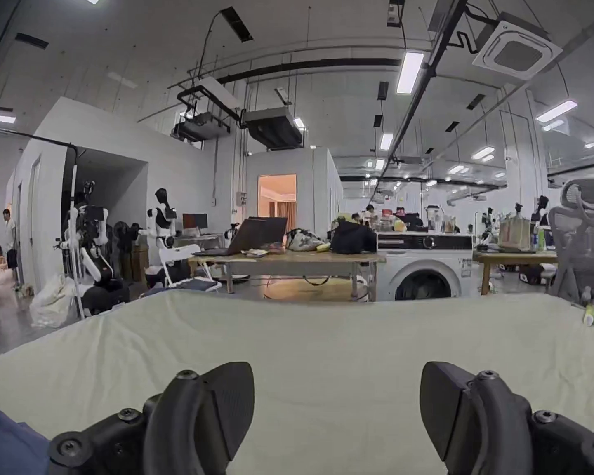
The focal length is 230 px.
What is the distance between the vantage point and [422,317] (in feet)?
2.208

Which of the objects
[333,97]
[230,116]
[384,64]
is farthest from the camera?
[333,97]

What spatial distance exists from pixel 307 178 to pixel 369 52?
3558 mm

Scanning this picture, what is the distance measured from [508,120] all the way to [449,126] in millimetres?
2744

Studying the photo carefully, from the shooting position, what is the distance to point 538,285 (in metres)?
2.404

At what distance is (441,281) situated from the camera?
117.7cm

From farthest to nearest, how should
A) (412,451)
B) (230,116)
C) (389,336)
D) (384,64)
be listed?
(230,116) > (384,64) > (389,336) > (412,451)

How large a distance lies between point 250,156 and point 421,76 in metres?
4.816

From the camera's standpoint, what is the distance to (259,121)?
4997 mm

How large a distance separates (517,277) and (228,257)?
15.853 feet

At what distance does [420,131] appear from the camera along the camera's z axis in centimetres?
720.7

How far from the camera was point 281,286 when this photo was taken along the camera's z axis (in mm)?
1768

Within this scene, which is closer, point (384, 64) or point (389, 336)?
point (389, 336)

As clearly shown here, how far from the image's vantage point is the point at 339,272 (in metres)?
1.250

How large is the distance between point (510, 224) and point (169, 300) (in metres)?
1.938

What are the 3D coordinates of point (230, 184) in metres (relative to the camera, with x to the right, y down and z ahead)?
(-1.768, -1.387, 6.006)

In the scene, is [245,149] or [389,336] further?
[245,149]

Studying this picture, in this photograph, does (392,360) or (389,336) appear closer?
(392,360)

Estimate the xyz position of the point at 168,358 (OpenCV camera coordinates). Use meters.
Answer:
(-0.311, 0.268, 0.454)

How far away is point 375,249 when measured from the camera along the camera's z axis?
47.97 inches

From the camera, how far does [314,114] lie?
7338 millimetres

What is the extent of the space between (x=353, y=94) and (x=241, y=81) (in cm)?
335.8

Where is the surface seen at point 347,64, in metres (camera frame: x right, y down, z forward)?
(0.718, -2.943, 3.235)
